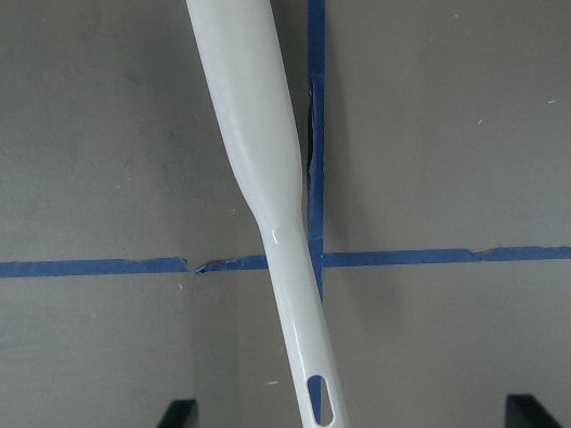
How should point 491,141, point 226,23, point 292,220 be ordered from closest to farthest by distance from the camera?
point 226,23 → point 292,220 → point 491,141

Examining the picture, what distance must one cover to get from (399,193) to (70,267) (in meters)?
0.214

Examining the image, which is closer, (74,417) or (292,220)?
(292,220)

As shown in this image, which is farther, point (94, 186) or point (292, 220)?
point (94, 186)

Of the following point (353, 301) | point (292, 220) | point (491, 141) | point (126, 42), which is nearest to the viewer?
point (292, 220)

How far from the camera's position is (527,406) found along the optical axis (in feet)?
0.430

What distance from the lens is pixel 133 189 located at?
0.314 meters

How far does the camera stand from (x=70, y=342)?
13.23 inches

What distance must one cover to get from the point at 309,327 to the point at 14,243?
7.57 inches

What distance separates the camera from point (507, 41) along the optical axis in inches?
11.90

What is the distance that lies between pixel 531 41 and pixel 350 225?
0.526 feet

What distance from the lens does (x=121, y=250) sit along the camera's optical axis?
0.323 m

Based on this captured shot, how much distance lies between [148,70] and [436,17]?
0.566ft

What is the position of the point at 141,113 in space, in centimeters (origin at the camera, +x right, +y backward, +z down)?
(-8.5, -30.3, -6.0)

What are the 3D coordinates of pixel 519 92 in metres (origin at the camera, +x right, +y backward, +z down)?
(0.148, -0.310, -0.077)

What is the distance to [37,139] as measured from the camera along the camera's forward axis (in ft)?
0.998

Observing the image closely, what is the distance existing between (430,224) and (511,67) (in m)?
0.111

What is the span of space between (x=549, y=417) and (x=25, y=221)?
300 mm

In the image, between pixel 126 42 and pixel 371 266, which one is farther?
pixel 371 266

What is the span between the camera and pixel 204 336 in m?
0.340

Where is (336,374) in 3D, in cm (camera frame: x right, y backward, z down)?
(2.7, -26.6, 8.6)

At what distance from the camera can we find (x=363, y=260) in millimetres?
333

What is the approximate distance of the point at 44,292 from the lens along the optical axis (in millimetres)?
327
